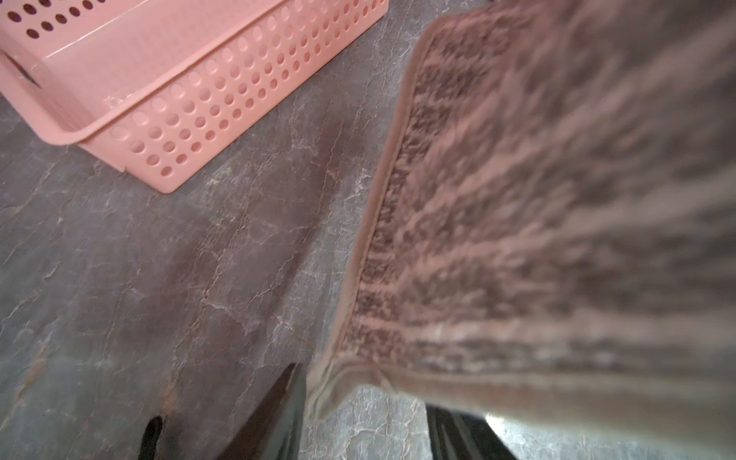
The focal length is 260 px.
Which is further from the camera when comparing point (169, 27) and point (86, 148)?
point (169, 27)

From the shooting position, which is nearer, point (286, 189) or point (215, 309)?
point (215, 309)

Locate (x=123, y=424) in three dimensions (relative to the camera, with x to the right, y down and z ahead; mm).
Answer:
(-161, 123, 170)

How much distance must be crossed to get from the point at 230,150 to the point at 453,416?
261 millimetres

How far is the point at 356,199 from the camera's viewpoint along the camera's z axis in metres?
0.229

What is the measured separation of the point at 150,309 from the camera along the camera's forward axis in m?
0.196

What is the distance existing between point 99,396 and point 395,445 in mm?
204

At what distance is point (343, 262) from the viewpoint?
209 mm

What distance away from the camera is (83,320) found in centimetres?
19.3

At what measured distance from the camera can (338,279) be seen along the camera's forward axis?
204 mm

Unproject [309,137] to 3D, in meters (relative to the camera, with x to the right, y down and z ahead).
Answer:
(-0.055, -0.082, 0.251)

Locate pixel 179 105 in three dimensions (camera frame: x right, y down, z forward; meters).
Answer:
(-0.135, -0.083, 0.186)

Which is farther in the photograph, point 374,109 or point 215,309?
point 374,109

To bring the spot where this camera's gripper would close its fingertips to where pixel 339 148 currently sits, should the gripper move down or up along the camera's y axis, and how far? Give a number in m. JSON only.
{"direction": "up", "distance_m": 0.122}

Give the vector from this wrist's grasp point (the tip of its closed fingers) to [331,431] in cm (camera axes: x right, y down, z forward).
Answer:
(-2.3, 7.5, 7.4)

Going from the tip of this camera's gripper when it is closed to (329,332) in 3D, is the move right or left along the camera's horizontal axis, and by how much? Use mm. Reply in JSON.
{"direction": "left", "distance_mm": 27}

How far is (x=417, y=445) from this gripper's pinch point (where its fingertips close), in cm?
11.4

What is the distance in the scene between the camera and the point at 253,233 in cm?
21.7

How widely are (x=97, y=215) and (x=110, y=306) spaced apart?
80mm

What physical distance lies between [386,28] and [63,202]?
0.362 meters

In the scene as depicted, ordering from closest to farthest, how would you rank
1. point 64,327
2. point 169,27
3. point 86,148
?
point 86,148 < point 64,327 < point 169,27

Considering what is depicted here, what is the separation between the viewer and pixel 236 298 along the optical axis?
0.199m

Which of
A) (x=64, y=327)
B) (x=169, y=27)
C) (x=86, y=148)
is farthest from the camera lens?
(x=169, y=27)

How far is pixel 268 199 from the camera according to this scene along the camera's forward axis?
0.228 metres

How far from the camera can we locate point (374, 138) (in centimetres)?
25.1

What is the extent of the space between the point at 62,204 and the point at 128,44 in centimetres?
18.6

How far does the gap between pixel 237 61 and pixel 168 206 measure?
0.130 metres
